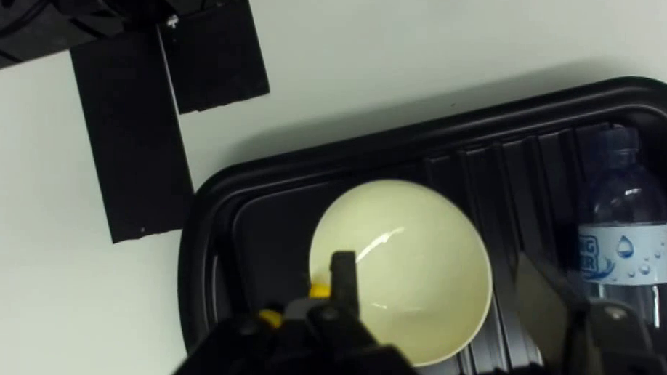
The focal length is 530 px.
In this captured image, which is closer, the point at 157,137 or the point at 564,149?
the point at 564,149

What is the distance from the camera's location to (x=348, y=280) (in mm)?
140

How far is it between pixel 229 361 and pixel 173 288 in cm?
18.9

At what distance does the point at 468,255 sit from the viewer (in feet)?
0.774

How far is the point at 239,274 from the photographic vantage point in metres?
0.272

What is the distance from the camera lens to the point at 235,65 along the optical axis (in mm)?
276

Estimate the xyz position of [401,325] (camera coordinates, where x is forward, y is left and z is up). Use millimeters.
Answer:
(240, -31, -63)

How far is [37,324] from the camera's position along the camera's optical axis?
0.945 feet

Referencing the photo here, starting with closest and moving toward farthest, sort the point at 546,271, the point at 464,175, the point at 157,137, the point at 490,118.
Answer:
the point at 546,271 → the point at 490,118 → the point at 464,175 → the point at 157,137

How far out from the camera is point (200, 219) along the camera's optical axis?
253mm

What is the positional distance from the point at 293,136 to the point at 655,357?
201mm

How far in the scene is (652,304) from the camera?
0.240m

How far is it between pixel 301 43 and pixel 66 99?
0.129 meters

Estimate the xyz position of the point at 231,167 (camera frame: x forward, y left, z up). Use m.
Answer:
(0.252, 0.048, 0.009)

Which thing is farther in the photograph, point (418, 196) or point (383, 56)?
point (383, 56)

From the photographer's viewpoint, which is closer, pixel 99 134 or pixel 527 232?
pixel 527 232

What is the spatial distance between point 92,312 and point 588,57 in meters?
0.284

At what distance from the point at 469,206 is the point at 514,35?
0.085m

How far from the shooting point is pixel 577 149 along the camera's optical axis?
0.249 meters

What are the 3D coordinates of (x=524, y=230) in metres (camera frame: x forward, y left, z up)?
(0.254, -0.091, -0.020)

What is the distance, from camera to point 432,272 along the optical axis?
0.240m

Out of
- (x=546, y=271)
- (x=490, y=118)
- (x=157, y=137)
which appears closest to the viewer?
(x=546, y=271)

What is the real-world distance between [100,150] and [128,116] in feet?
0.077
